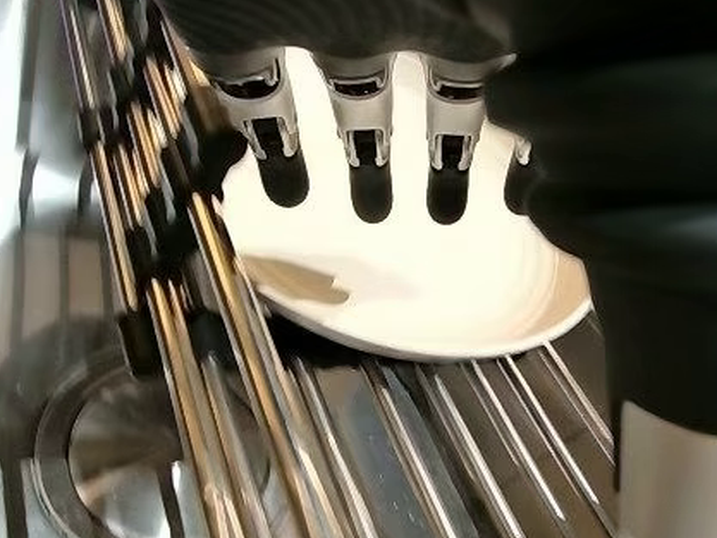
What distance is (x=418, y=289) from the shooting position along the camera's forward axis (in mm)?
238

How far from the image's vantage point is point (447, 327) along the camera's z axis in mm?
224

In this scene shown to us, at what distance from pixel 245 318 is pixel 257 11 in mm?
88

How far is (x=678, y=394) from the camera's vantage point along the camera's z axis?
6.3cm

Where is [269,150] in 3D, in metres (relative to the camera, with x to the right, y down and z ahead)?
(-0.025, -0.033, 0.155)

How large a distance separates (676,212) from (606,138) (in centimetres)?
1.1

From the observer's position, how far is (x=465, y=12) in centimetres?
6.9

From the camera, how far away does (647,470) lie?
0.232 ft

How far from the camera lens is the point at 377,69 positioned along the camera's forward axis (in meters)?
0.14

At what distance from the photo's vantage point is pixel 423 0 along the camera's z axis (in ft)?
0.24

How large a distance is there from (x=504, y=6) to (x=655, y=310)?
38 mm

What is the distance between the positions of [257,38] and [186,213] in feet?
0.33

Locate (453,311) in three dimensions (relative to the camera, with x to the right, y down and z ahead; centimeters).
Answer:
(4.2, 1.9, 23.3)

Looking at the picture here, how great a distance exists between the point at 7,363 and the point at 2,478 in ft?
0.23

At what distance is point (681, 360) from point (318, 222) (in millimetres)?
196

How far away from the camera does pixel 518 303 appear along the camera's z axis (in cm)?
24.2

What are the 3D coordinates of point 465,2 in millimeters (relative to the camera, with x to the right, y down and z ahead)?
(13, -31, 66)

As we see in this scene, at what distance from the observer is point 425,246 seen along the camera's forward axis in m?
0.26
